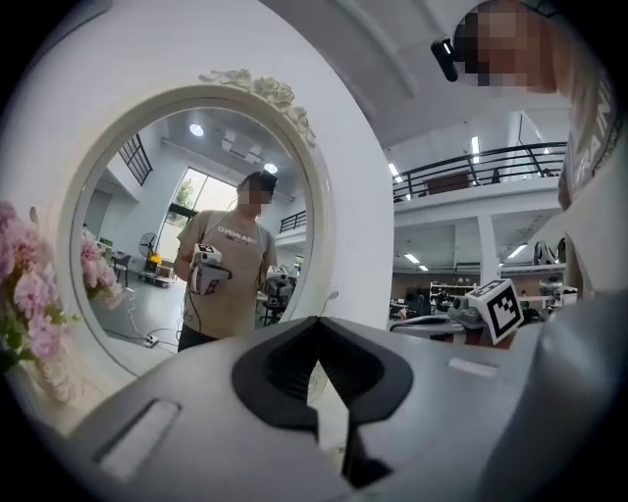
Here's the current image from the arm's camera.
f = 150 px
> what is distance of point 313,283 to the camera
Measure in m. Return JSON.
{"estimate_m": 0.309}
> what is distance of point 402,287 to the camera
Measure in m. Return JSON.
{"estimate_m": 5.175}
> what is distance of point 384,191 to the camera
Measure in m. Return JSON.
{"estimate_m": 0.816}
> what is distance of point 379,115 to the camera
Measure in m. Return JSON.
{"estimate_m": 2.291}
